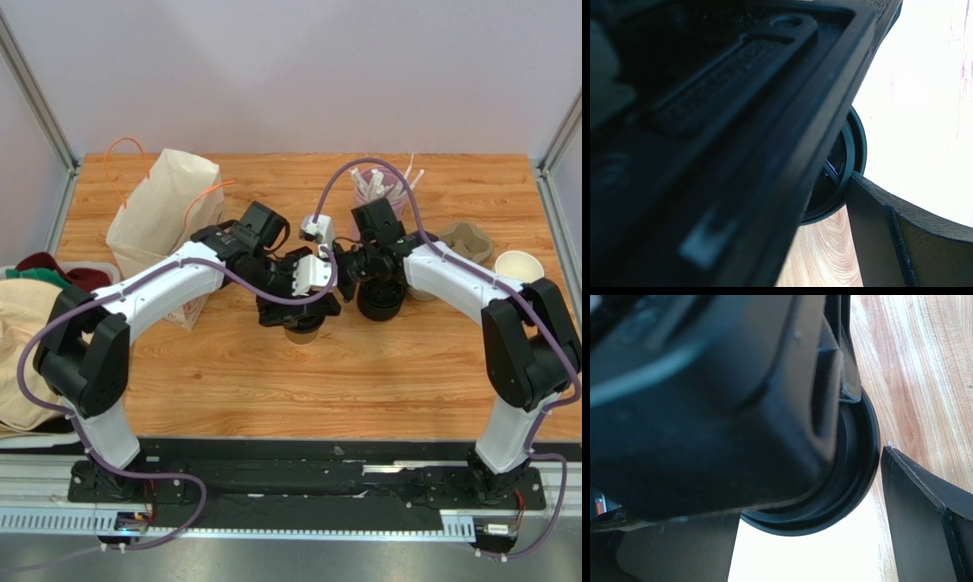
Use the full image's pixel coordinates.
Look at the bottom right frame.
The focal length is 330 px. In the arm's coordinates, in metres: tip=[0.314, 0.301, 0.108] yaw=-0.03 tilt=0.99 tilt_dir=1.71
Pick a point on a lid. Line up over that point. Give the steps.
Lid: at (841, 481)
Going straight down, the gripper lands at: (848, 453)
Offset right in the image ~ 0.014 m (measured in the arm's xy plane; from this camera angle, the point appears left of the landing spot)
Offset up in the image ~ -0.011 m
Image right, in the arm's axes = (cos(yaw), sin(yaw)) = (cos(-0.03), sin(-0.03)) = (1.000, -0.030)
Image up, in the arm's axes = (-sin(yaw), cos(yaw)) = (0.030, 1.000)
Move = offset right * image right + offset up * image up = 0.014 * (1.000, -0.030) + (-0.011) * (0.030, 1.000) = (0.014, -0.011) m
Goal = tip + move = (0.314, 0.301) + (0.014, -0.011) = (0.328, 0.290) m
Distance to move = sqrt(0.014**2 + (-0.011)**2) = 0.018 m
Lined up before the move (within 0.02 m)? 0.018 < 0.02, so yes
